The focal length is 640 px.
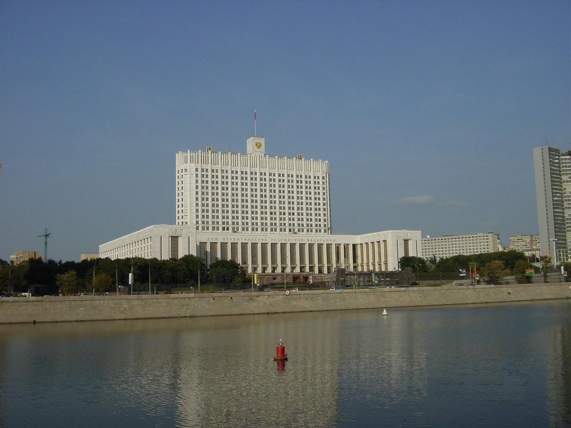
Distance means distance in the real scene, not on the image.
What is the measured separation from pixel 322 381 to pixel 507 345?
688 inches

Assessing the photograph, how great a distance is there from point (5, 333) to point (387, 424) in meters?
52.1

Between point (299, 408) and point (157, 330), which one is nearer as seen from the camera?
point (299, 408)

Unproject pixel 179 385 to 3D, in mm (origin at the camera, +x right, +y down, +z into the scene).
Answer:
(-5211, 8411, 31609)

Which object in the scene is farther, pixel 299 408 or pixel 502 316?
pixel 502 316

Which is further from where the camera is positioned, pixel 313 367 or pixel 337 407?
pixel 313 367

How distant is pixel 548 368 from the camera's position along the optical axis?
33219 millimetres

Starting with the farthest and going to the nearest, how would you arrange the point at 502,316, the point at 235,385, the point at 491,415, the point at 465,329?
1. the point at 502,316
2. the point at 465,329
3. the point at 235,385
4. the point at 491,415

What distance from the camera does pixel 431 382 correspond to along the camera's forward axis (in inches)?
1196

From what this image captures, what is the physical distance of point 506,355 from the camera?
126 ft

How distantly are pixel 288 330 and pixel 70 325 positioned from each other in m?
29.1

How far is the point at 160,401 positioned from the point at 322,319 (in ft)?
159

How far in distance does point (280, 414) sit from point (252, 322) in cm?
4823

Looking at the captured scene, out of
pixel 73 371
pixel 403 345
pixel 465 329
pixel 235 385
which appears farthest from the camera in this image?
pixel 465 329

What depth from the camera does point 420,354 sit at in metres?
40.1

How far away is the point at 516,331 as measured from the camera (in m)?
52.1

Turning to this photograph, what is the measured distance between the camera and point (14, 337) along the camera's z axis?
59.0 m

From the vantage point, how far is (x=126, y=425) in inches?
945

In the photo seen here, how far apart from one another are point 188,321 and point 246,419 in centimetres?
5476

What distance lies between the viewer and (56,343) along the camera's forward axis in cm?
5369

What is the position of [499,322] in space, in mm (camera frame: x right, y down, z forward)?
(20533, 10414, 61875)

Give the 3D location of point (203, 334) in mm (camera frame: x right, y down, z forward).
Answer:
(-7483, 10932, 58625)

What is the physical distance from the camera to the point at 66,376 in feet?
117
